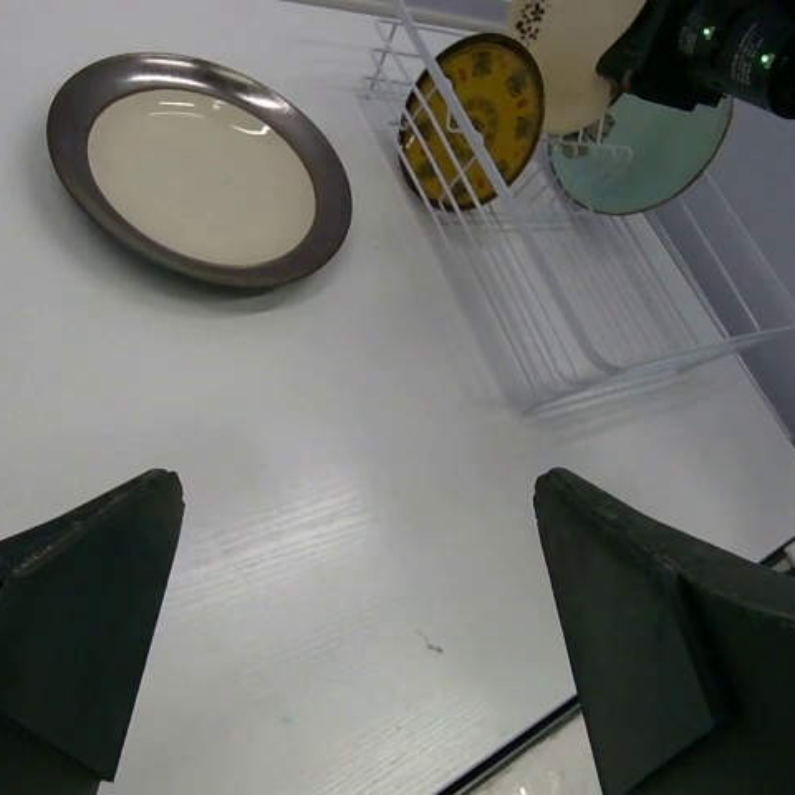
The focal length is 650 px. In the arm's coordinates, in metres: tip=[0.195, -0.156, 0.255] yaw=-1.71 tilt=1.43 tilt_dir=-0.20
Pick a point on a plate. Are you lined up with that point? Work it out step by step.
Plate: pixel (183, 156)
Where the gripper would land, going straight down: (176, 652)
Gap right in the image ≈ -0.053 m
Gap up in the image ≈ 0.355 m
Image right, in the arm's axes = (cos(yaw), sin(yaw)) = (cos(-1.71), sin(-1.71)) = (-0.139, -0.990)
Image up, in the arm's axes = (-sin(yaw), cos(yaw)) = (0.990, -0.139)
Move = gap right × image right + gap up × image up = -0.053 × (-0.139, -0.990) + 0.355 × (0.990, -0.139) = (0.359, 0.003) m
Target = tip + move = (0.195, -0.156) + (0.359, 0.003) = (0.554, -0.153) m
Length of the move = √(0.359² + 0.003²) = 0.359 m
Lined up (within 0.02 m)? 0.359 ≥ 0.02, so no
